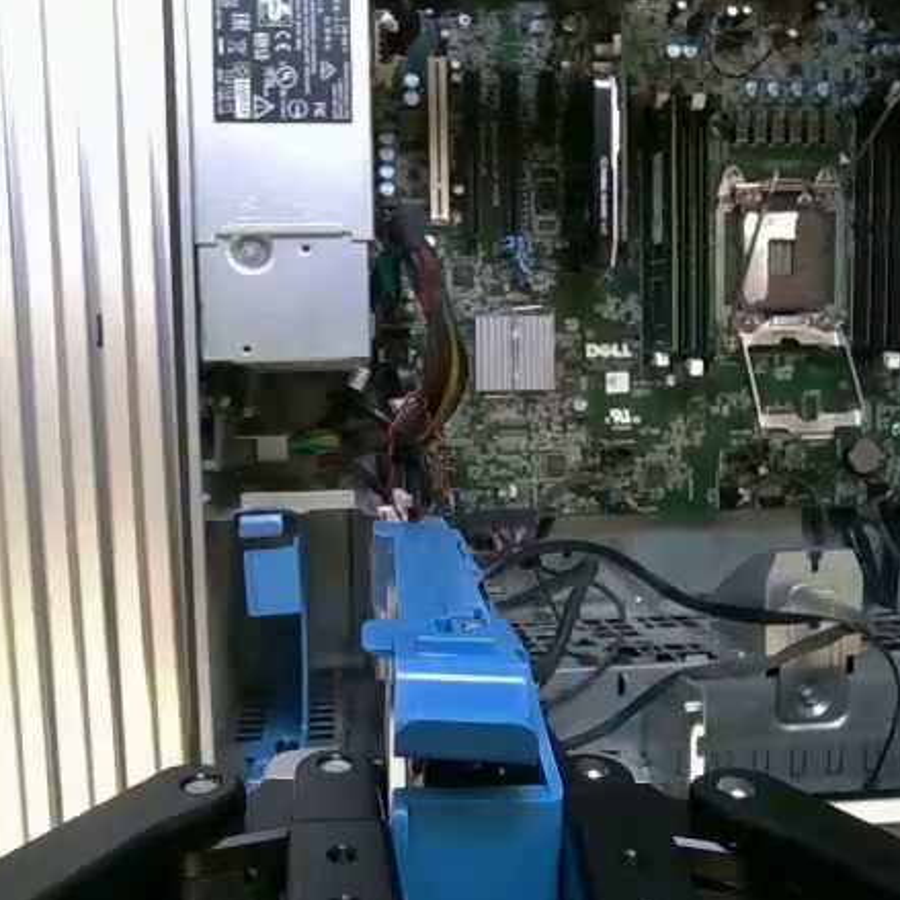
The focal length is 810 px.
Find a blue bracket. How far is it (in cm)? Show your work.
Pixel: (478, 845)
Endpoints: (391, 734), (541, 711)
Apparent size = √((541 − 391)² + (734 − 711)²) = 152 px
True size ≈ 1.9 cm
Distance from the camera = focal length × true size / apparent size = 810 × 1.9 / 152 = 10.1 cm
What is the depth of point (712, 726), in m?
0.384
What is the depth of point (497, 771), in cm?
10.1
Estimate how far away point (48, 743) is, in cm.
47.9
